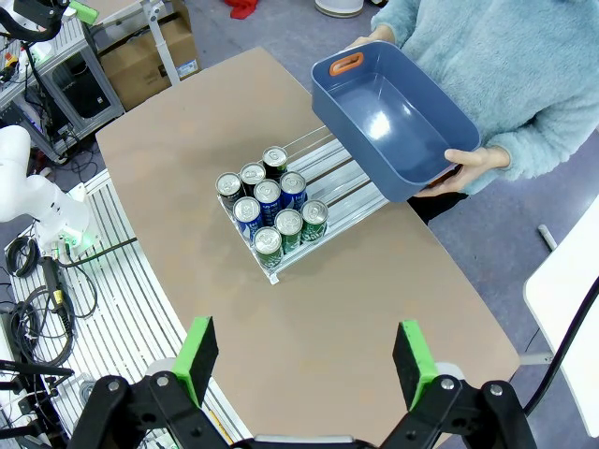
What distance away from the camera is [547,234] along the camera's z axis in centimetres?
166.8

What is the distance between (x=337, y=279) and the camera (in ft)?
2.38

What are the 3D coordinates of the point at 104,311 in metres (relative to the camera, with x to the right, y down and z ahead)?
(-0.544, 0.219, 0.821)

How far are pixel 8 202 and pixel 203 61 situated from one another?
1.92 m

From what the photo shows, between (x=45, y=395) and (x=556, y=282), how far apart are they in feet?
4.92

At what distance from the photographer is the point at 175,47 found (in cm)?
174.9

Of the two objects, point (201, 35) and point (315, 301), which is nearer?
point (315, 301)

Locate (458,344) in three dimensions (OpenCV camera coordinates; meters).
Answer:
(0.361, 0.252, 0.675)

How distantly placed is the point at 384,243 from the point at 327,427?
0.42 meters

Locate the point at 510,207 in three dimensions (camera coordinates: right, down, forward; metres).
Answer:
(1.303, -0.159, 1.783)

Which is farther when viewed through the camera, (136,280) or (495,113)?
(136,280)

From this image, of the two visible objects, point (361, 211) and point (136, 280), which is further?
point (136, 280)

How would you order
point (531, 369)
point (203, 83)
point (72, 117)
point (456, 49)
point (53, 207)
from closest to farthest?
1. point (456, 49)
2. point (53, 207)
3. point (203, 83)
4. point (531, 369)
5. point (72, 117)

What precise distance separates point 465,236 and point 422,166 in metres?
1.35

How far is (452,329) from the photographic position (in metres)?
0.69

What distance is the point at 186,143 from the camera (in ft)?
2.77

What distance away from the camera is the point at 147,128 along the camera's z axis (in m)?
0.86

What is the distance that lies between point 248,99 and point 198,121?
0.15 meters

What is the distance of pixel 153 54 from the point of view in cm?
168.0

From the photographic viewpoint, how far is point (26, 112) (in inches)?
57.77

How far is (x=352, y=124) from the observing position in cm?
51.0

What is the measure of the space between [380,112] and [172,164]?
53.3 cm

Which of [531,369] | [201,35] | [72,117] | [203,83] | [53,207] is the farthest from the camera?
[201,35]
